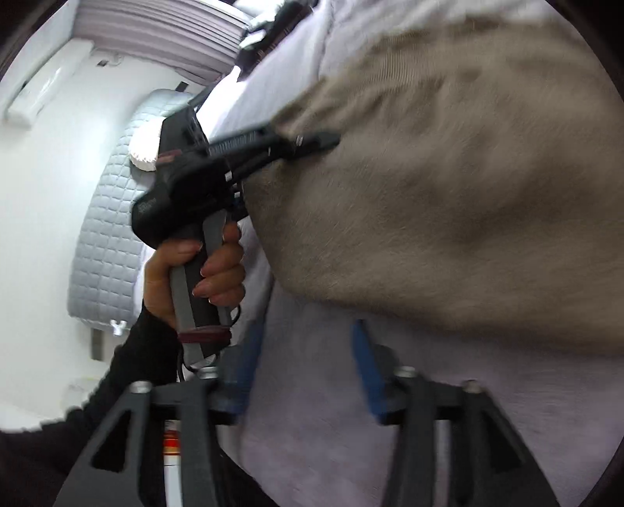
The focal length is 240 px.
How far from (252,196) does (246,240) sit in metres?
0.09

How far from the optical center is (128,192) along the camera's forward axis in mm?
1010

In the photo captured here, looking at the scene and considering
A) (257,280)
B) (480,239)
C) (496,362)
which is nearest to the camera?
(496,362)

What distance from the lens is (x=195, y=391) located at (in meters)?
0.07

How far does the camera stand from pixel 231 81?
2.555 ft

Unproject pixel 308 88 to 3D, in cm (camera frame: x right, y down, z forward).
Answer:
(0.2, -23.4, 25.5)

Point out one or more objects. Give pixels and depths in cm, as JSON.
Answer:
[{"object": "quilted white mat", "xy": [105, 234], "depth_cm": 92.1}, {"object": "sweater", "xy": [468, 176], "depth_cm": 11.5}]

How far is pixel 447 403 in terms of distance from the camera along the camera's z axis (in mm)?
63

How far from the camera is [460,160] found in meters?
0.12

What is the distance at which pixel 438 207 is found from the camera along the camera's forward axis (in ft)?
0.41

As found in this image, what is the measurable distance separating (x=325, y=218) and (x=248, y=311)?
0.14 metres

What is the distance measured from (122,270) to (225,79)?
1.16 meters

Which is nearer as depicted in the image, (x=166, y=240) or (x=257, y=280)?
(x=166, y=240)

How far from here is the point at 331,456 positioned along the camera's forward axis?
132 mm

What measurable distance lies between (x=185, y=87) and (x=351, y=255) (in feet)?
7.68

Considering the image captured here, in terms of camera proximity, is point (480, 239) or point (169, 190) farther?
point (169, 190)

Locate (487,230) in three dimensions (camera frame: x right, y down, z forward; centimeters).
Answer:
(9.7, -1.9, 10.1)

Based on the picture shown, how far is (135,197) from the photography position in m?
1.03
